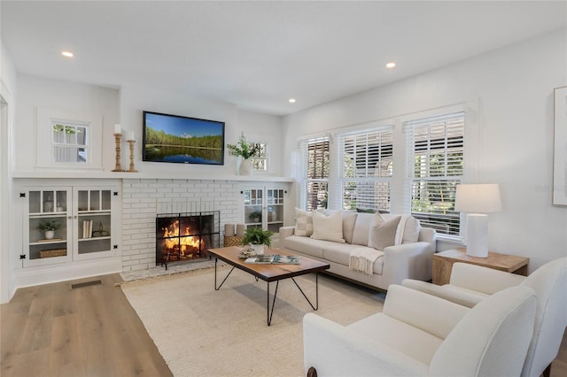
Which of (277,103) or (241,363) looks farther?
(277,103)

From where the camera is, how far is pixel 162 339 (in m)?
2.51

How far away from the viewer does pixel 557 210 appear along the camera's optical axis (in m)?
2.84

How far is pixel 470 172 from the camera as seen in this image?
11.3 ft

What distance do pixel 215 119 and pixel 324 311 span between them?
366 cm

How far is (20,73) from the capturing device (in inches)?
156

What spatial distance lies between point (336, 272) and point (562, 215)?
2310 millimetres

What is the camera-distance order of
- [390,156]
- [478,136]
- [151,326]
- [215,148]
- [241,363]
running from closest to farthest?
[241,363] < [151,326] < [478,136] < [390,156] < [215,148]

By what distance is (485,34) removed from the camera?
2.90m

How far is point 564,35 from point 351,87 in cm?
231

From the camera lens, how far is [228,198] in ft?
17.6

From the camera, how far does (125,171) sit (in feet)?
14.4

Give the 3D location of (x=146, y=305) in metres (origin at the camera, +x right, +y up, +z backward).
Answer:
(-1.43, -1.23, -3.20)

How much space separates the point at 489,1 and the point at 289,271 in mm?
2766

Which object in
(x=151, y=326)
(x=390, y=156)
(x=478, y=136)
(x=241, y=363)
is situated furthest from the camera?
(x=390, y=156)

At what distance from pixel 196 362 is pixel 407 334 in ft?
4.80

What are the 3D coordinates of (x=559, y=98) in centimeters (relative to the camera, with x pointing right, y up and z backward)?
(254, 83, -280)

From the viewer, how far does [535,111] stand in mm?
2969

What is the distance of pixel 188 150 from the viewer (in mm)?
4969

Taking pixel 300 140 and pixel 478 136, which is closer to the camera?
pixel 478 136

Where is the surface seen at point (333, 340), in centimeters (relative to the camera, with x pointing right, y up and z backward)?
(23, -70, -140)

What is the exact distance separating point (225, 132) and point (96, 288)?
3.04 metres

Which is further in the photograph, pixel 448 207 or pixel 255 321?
pixel 448 207
